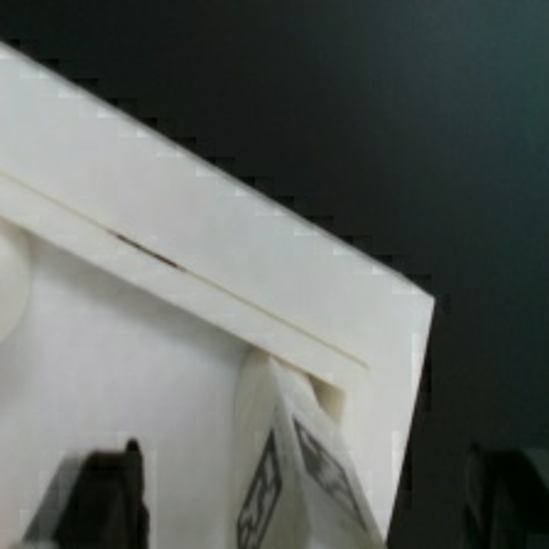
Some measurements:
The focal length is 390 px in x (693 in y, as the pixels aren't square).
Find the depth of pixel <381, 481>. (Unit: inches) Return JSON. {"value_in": 5.7}
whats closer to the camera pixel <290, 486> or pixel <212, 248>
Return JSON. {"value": "pixel <290, 486>"}
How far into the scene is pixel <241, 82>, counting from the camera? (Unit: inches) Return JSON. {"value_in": 6.0}
